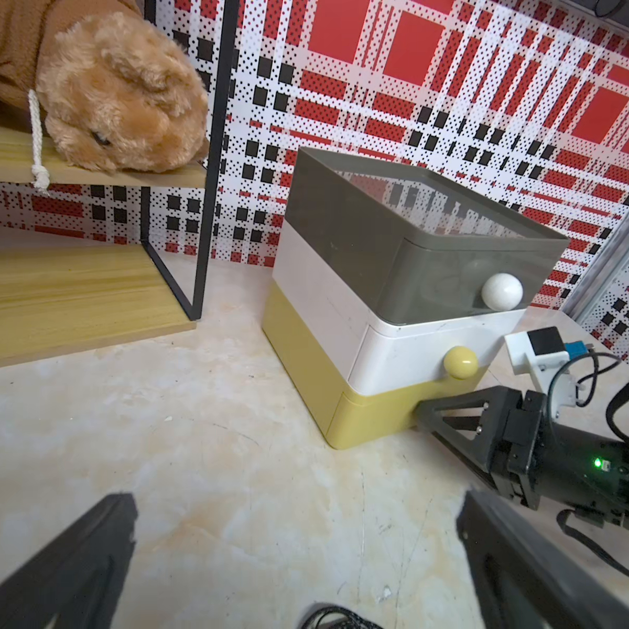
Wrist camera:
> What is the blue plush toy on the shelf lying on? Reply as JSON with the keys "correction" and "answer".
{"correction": "The plush toy is light brown, not blue.", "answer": "a wooden shelf board"}
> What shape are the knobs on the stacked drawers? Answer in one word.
Round
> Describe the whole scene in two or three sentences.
A stack of small drawers in grey, white and yellow stands on a pale, marbled surface in front of a red, white and black plaid-patterned backdrop. On the left, a fluffy light-brown plush toy lies on a wooden shelf with a black metal frame. A black robotic gripper with a green light reaches in from the right, and two dark, blurry fingers show at the bottom corners.
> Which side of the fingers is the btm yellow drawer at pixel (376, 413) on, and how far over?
75mm right
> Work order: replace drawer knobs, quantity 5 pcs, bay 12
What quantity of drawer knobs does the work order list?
5 pcs
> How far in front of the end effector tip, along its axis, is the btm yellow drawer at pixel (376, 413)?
192mm
